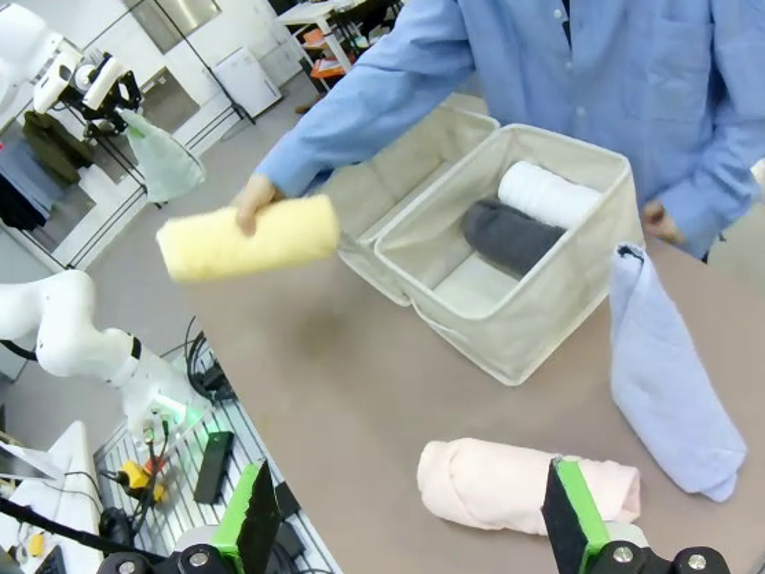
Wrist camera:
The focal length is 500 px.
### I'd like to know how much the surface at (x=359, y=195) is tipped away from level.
88 degrees

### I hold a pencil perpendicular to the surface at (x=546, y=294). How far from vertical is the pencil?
88 degrees

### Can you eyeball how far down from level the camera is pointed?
42 degrees

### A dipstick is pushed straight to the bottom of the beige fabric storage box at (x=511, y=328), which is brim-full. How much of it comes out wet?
13.9 cm

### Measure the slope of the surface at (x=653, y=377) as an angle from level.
66 degrees

